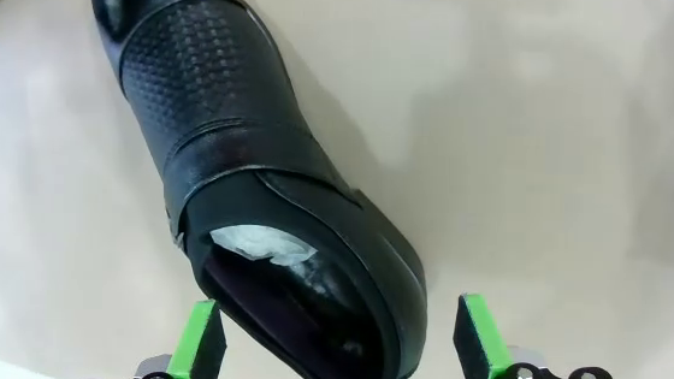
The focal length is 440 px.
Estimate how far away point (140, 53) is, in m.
0.193
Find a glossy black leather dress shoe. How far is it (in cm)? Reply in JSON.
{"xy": [305, 264], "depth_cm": 18.6}
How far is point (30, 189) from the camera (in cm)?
30.8
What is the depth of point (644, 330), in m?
0.233
